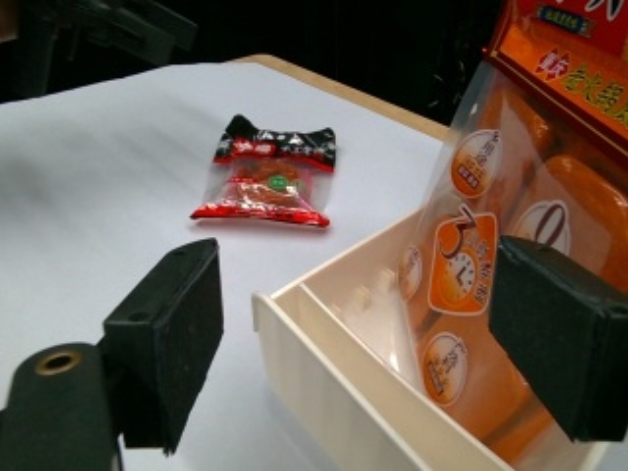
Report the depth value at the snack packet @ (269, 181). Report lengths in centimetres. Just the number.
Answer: 36.3
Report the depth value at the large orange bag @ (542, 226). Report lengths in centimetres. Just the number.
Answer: 16.1
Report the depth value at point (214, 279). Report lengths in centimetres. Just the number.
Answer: 9.3
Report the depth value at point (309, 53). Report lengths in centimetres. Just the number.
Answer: 159.0
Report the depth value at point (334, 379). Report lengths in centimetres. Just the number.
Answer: 15.0
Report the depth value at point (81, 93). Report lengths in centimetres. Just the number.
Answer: 54.3
